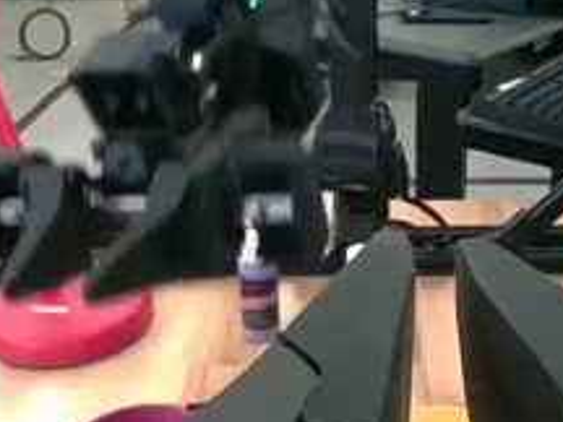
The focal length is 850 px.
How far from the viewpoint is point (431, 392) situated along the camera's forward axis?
0.582 metres

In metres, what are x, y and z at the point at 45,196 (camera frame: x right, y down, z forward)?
(-0.096, -0.007, 0.358)

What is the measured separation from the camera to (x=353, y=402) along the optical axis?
0.216 ft

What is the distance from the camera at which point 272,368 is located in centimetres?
7.2

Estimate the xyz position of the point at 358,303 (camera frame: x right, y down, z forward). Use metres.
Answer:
(0.008, 0.009, 0.085)

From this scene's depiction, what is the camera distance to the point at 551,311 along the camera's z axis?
81 mm

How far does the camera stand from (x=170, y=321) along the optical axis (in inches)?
25.71

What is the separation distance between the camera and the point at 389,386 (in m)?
0.069

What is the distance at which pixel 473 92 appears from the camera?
1.032 m

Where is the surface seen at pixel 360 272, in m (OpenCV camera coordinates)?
(0.009, 0.007, 0.094)

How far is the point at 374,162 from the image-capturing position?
72.0 centimetres

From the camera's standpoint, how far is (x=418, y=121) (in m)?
1.053
